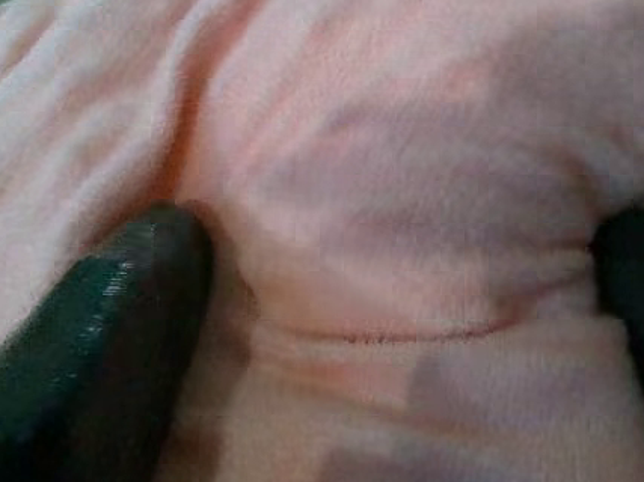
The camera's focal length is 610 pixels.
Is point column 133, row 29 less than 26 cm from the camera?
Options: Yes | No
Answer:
Yes
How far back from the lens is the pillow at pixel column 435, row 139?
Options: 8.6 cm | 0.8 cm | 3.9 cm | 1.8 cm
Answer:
8.6 cm
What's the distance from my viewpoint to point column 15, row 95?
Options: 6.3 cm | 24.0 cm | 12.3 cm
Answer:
12.3 cm
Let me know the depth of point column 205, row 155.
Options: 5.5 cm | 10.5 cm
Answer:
10.5 cm
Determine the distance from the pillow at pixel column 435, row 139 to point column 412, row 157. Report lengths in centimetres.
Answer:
0.4 cm
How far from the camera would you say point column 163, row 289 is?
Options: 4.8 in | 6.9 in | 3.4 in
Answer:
3.4 in
